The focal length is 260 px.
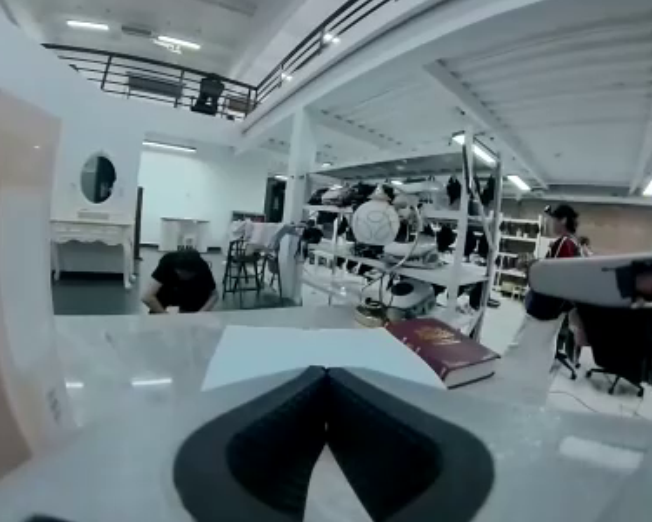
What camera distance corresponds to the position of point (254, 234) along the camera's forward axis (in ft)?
6.805

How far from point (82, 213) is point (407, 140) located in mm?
4955

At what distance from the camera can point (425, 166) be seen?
1999mm

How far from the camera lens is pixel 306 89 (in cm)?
273.3

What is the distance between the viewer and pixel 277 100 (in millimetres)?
3277

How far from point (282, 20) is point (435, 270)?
17.730ft

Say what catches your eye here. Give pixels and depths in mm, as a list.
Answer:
- white box [298,354]: 405 mm

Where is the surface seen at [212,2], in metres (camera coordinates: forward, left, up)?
(4.136, 2.644, 5.933)

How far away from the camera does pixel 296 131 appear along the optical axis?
9.744 ft

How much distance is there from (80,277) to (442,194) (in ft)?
13.246

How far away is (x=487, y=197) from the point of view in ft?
6.077

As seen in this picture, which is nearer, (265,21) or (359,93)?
(359,93)

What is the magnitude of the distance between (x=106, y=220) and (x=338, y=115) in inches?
134.68

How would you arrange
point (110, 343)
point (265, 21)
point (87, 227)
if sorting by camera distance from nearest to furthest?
point (110, 343) < point (87, 227) < point (265, 21)

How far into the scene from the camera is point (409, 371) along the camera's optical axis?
1.224 feet

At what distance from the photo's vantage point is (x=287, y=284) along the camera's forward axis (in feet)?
10.151

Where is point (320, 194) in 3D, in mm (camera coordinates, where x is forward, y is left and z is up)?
(2831, 57, 740)

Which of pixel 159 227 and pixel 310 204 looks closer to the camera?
pixel 310 204
